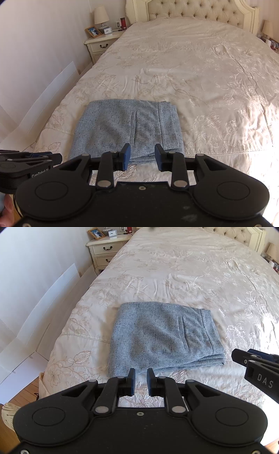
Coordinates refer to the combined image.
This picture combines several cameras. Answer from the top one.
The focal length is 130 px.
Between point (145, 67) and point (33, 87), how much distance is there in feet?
3.232

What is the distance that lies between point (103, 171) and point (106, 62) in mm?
748

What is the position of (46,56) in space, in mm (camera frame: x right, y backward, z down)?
(-926, -888, -573)

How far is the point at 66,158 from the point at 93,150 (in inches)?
4.16

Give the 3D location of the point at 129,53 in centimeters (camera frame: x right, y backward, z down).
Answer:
(-8.8, -74.3, -39.6)

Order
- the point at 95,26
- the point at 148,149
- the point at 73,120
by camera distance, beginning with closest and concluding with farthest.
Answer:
the point at 148,149 → the point at 73,120 → the point at 95,26

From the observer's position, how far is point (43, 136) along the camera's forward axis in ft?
1.304

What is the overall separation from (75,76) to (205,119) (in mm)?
1479

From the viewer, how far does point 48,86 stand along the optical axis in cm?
98.7

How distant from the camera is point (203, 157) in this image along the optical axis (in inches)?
3.26

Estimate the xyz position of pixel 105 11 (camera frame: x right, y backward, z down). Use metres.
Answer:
(-0.510, -1.258, -1.411)

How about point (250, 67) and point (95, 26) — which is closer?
point (250, 67)

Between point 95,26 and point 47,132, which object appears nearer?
point 47,132

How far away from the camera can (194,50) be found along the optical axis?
0.717 metres

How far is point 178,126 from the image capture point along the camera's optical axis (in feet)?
1.225

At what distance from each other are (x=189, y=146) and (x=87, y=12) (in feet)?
6.487

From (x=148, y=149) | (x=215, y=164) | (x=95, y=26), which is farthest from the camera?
(x=95, y=26)

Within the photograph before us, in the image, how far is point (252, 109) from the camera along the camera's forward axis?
0.387 metres

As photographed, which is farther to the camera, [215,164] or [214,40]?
[214,40]

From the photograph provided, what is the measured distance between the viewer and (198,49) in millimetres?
727

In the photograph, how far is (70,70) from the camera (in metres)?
1.260

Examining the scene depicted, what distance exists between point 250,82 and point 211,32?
0.843m

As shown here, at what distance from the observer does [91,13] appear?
4.315 ft
